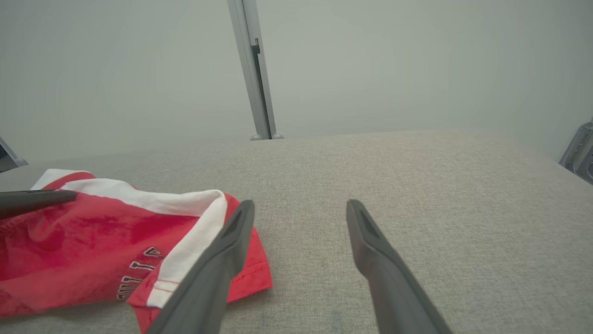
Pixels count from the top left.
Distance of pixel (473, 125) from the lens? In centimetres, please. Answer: The depth is 65.9 cm.
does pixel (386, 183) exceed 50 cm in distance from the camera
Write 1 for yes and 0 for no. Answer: 0
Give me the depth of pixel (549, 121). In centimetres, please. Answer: Pixel (549, 121) sits about 62.9 cm away.
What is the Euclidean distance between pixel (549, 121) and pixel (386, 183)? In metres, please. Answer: The distance is about 0.762 m.
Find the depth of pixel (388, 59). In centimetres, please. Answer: Looks like 57.9 cm.
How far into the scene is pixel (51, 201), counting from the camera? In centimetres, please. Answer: I'd say 18.4 cm.
